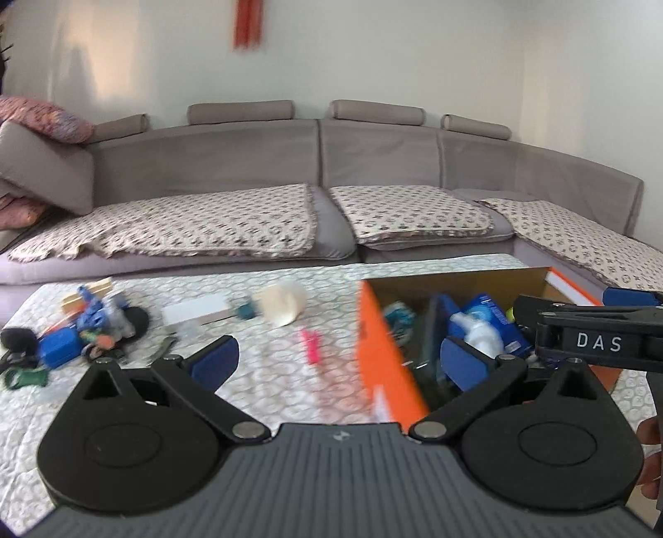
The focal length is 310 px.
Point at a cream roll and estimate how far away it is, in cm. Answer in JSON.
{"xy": [284, 304], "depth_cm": 41.1}
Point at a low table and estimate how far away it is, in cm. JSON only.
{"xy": [289, 373], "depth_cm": 33.3}
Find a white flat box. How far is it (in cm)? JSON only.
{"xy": [195, 312], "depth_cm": 40.3}
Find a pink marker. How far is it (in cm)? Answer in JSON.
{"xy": [311, 345], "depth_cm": 36.9}
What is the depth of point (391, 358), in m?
0.226
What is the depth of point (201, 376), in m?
0.102
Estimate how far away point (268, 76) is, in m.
1.385
